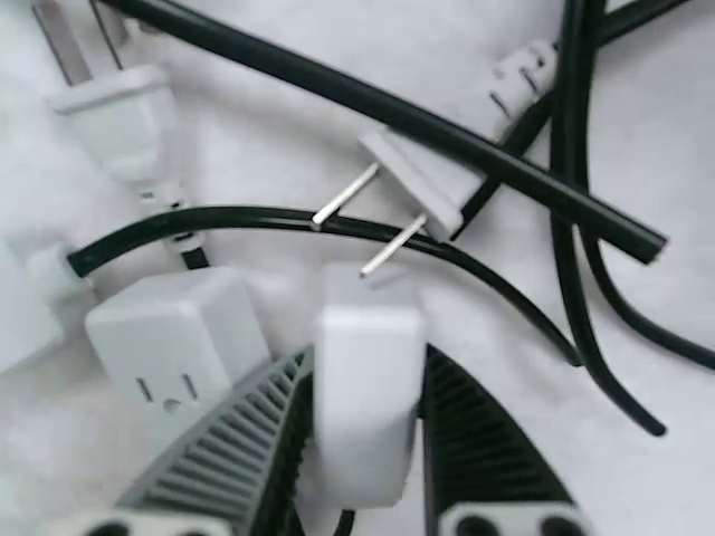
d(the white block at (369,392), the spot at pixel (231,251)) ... 0.05 metres
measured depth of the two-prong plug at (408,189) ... 0.09 metres
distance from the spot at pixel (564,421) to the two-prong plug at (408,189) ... 0.08 metres
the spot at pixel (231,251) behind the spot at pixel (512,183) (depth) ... 0.04 metres
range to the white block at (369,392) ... 0.10 metres
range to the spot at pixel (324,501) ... 0.15 metres
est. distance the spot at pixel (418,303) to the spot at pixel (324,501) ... 0.08 metres
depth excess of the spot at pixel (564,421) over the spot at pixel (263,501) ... 0.05 metres
